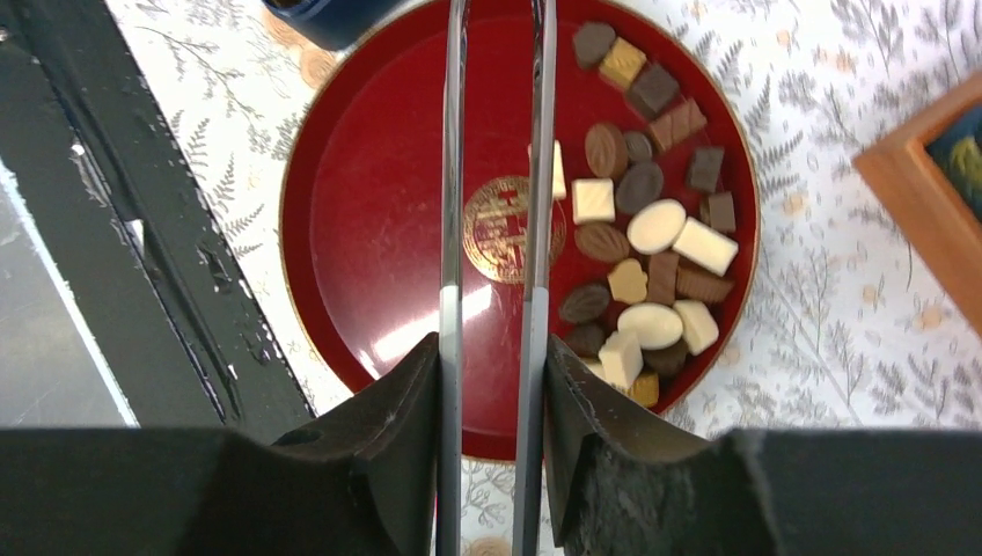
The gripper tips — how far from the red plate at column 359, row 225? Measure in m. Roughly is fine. ~0.22 m
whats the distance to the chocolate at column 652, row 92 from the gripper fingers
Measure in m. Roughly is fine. ~0.24 m
